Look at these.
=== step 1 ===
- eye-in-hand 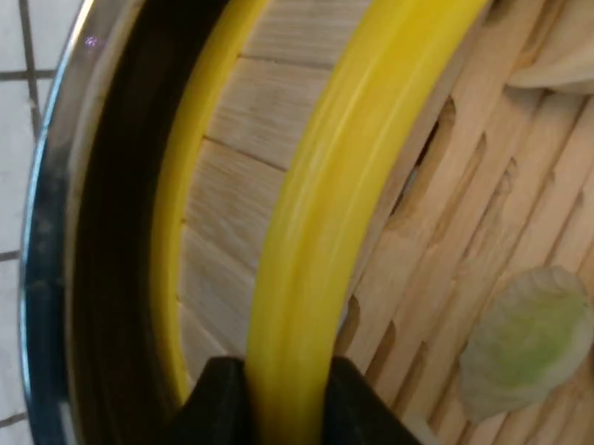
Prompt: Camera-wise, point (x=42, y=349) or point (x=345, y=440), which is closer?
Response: point (x=345, y=440)

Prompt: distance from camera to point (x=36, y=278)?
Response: about 120 millimetres

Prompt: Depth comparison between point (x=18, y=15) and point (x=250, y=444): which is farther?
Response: point (x=18, y=15)

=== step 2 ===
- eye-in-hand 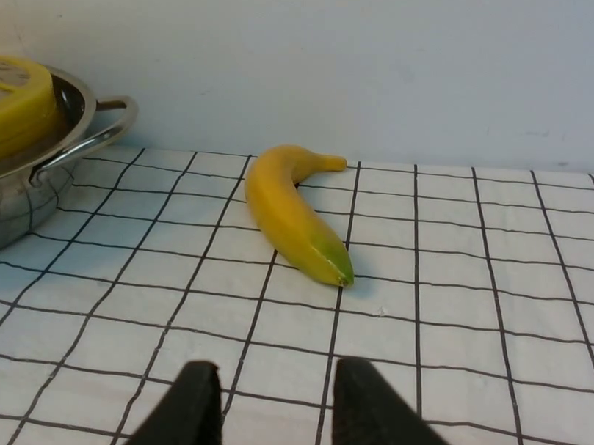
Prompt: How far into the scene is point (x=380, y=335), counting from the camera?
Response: about 391 millimetres

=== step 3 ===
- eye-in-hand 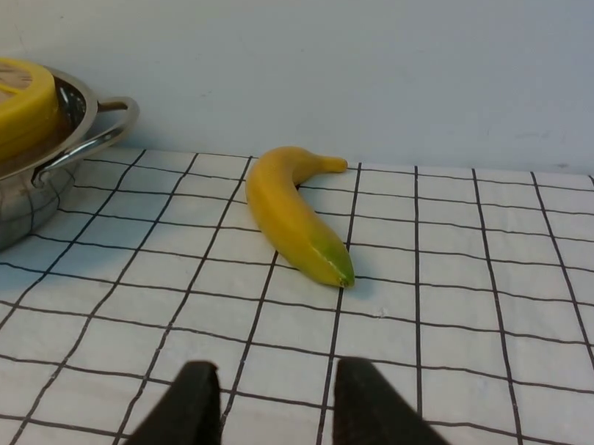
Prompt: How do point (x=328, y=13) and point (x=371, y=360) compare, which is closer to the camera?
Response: point (x=371, y=360)

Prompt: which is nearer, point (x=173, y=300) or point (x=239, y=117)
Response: point (x=173, y=300)

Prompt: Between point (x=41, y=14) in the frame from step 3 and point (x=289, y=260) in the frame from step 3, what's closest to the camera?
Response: point (x=289, y=260) in the frame from step 3

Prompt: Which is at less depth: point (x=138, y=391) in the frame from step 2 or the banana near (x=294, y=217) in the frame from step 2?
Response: point (x=138, y=391) in the frame from step 2

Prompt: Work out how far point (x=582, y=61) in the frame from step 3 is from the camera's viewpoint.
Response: about 527 millimetres

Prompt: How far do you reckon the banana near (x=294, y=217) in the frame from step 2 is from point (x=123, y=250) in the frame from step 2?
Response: about 121 millimetres

